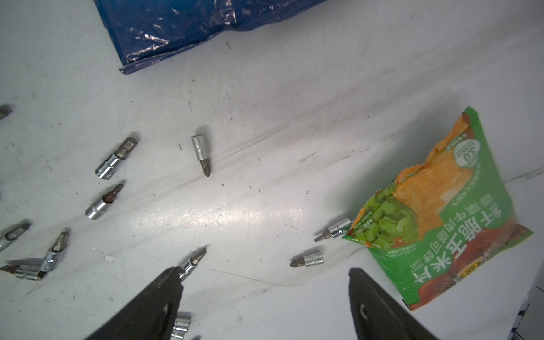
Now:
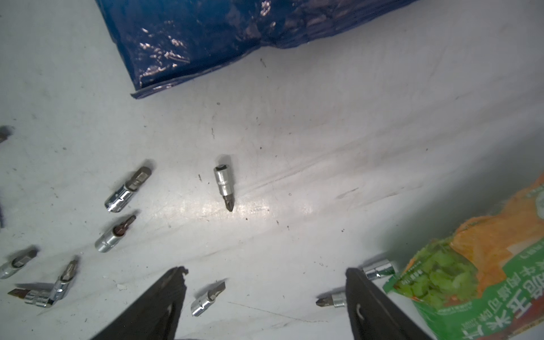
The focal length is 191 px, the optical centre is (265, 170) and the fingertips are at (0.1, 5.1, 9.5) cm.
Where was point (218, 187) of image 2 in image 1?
[196, 153]
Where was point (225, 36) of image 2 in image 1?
[195, 22]
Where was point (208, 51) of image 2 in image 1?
[182, 34]
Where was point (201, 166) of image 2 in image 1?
[181, 136]
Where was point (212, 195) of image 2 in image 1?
[191, 163]
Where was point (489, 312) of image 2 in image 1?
[431, 253]
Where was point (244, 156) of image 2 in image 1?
[218, 126]
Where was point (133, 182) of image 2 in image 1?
[121, 150]
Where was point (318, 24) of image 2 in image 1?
[267, 12]
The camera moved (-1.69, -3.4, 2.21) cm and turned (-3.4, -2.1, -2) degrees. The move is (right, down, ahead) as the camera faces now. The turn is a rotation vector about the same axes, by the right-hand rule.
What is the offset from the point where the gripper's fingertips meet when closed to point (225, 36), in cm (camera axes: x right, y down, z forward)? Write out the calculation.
In image 1: (195, 22)
Lens distortion: small, but non-square pixels can throw off triangulation
Estimated depth ≈ 9.4 cm
Right of the camera ≈ -2.0 cm
Down from the camera ≈ -6.2 cm
Offset = (right, down, depth) - fingertips = (-2.0, -6.2, 9.4) - (0.1, 5.1, 9.5) = (-2.1, -11.3, -0.1) cm
Between the fingers? no
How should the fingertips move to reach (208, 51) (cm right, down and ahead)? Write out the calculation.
In image 1: (182, 34)
Lens distortion: small, but non-square pixels can throw off triangulation
Estimated depth ≈ 9.7 cm
Right of the camera ≈ -2.9 cm
Down from the camera ≈ -5.7 cm
Offset = (right, down, depth) - fingertips = (-2.9, -5.7, 9.7) - (0.1, 5.1, 9.5) = (-3.0, -10.8, 0.2) cm
Between the fingers? no
